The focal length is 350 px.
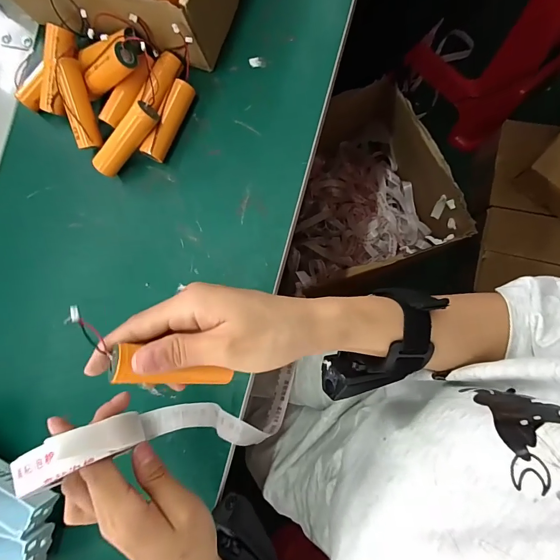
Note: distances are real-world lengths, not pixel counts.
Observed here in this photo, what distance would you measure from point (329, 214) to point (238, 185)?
1.916 feet

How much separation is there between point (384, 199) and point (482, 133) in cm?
31.9

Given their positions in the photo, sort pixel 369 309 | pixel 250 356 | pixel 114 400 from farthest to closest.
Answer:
pixel 114 400 → pixel 369 309 → pixel 250 356

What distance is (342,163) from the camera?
0.904 meters

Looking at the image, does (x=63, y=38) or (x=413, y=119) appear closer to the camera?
(x=63, y=38)

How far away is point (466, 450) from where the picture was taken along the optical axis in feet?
0.644

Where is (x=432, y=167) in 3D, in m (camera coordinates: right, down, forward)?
(0.307, -0.226, 0.712)

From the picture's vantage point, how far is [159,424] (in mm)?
249

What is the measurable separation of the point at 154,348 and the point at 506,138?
2.998ft

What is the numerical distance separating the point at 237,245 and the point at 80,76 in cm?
20.1

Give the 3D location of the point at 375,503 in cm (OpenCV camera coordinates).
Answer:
(6.3, 14.7, 23.3)

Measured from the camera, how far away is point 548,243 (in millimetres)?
800

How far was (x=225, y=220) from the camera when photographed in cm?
32.0

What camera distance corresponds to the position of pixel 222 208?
321mm

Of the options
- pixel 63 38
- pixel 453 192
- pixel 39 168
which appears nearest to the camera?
pixel 63 38

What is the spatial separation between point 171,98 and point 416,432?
32.8 cm

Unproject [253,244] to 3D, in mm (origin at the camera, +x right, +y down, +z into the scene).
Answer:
(-23, -32, 314)

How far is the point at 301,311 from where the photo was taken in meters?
0.203

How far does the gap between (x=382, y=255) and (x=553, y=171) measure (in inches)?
15.30

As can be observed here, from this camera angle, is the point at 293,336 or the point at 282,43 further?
the point at 282,43

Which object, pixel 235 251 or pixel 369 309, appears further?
pixel 235 251

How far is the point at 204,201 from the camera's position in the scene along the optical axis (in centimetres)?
32.3

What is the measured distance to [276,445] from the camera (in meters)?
0.479
